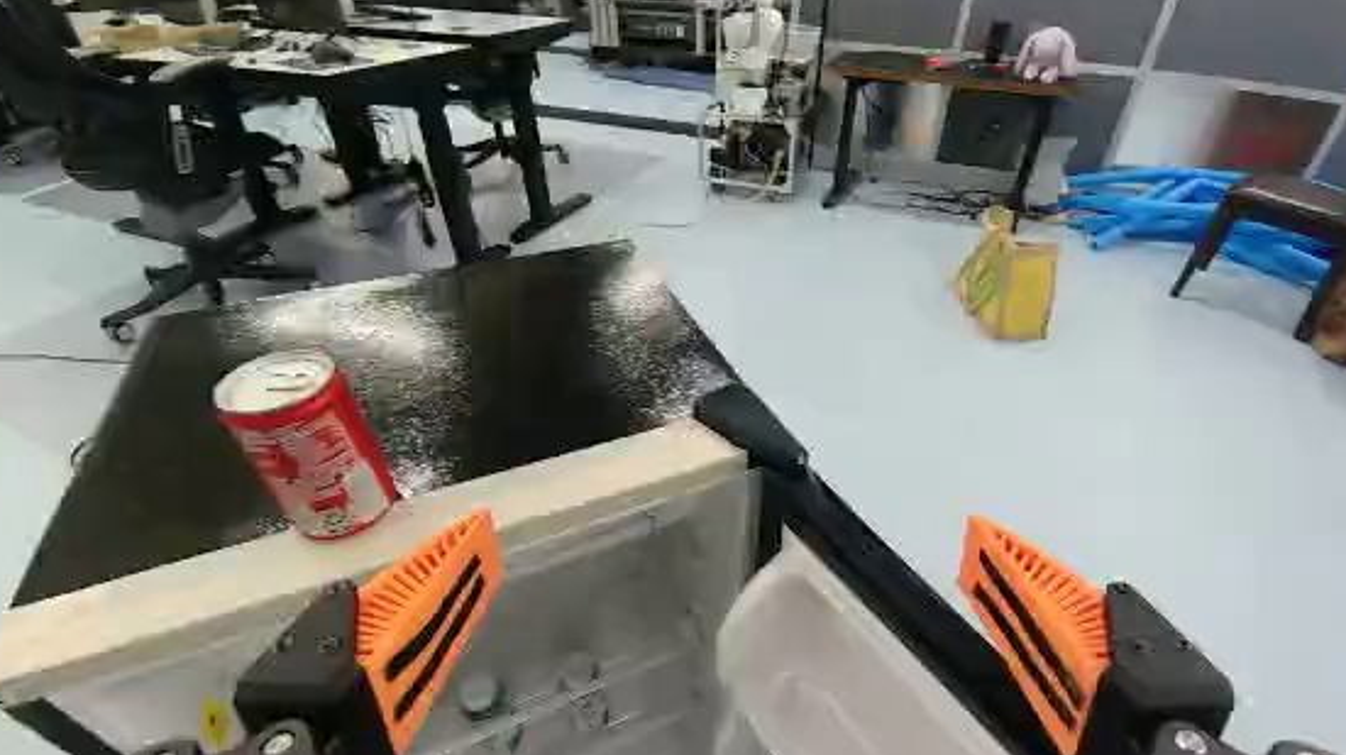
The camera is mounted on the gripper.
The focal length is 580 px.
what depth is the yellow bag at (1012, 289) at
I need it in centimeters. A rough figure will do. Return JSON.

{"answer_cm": 197}

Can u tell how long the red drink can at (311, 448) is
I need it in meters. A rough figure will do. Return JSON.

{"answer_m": 0.11}

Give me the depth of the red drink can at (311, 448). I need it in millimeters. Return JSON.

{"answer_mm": 306}

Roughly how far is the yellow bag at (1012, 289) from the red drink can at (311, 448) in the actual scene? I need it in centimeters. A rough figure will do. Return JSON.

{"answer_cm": 209}

